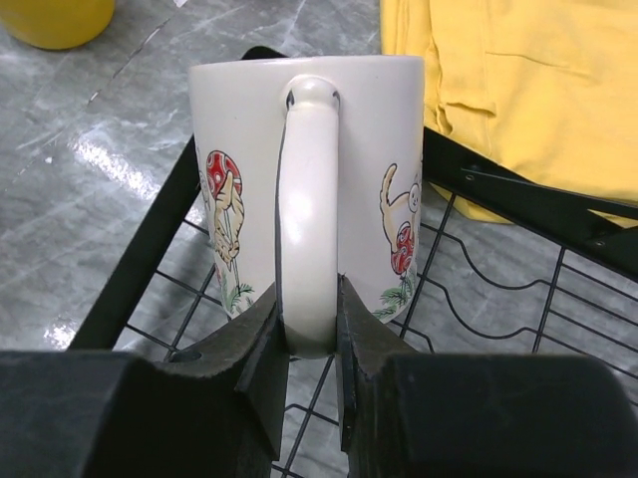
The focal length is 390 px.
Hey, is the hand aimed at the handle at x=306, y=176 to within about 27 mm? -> no
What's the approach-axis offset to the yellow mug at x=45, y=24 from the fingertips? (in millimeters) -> 192 mm
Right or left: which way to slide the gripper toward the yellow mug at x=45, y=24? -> left
